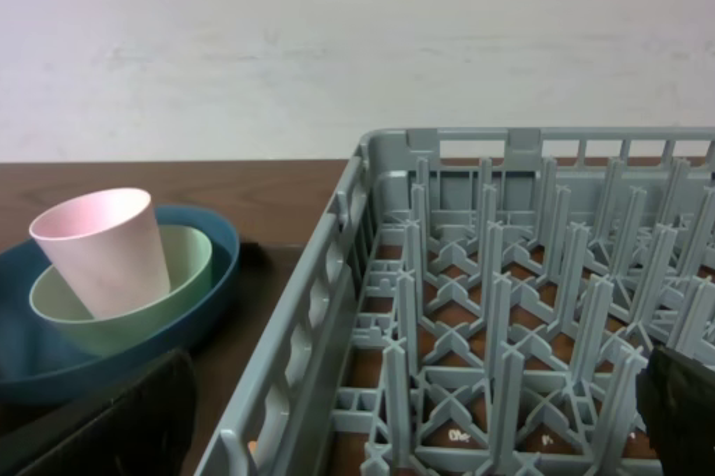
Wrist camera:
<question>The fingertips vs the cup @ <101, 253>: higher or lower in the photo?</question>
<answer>lower</answer>
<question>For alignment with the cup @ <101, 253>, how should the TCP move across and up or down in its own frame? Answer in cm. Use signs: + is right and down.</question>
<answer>-20.7, 7.2</answer>
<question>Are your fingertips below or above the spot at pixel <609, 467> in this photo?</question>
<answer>above</answer>
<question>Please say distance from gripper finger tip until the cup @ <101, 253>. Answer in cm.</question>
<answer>29.0</answer>
